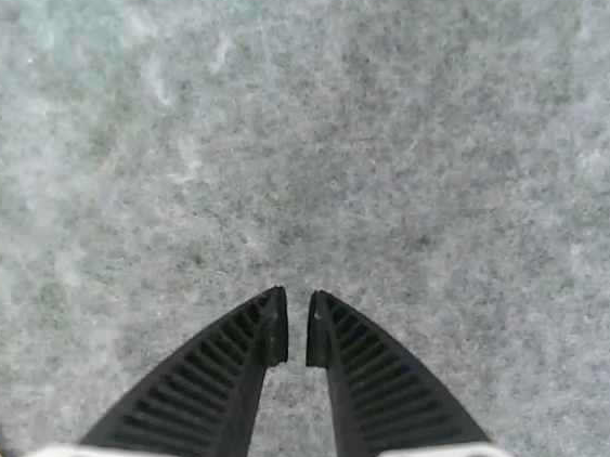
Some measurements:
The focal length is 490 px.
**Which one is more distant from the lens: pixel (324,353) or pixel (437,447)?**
Pixel (324,353) lies farther out.

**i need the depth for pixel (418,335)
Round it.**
That's 15 cm.

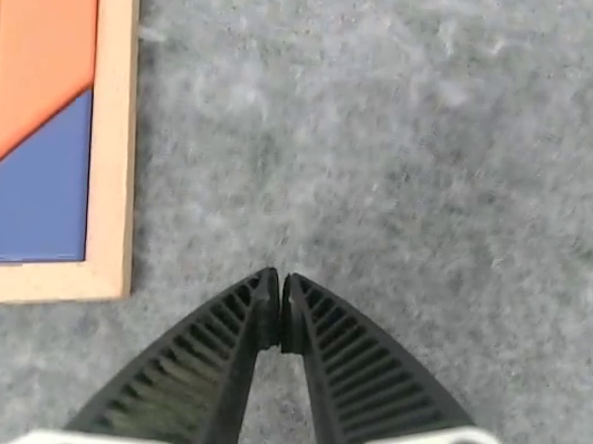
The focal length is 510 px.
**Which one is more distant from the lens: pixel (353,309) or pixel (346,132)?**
Pixel (346,132) lies farther out.

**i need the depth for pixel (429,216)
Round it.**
That's 16 cm.

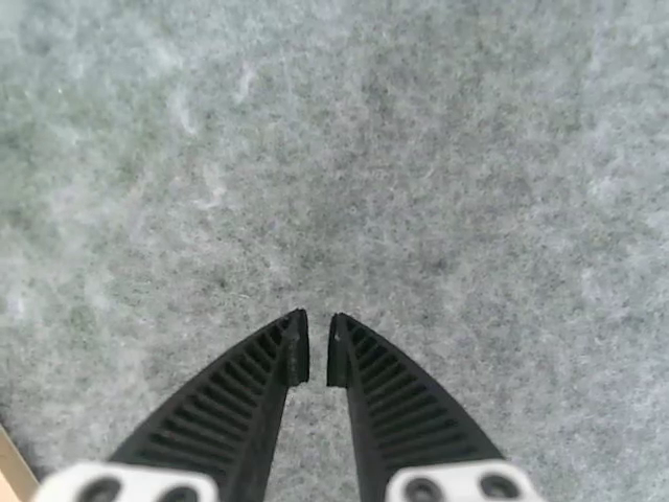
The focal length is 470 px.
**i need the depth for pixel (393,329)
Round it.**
That's 15 cm.

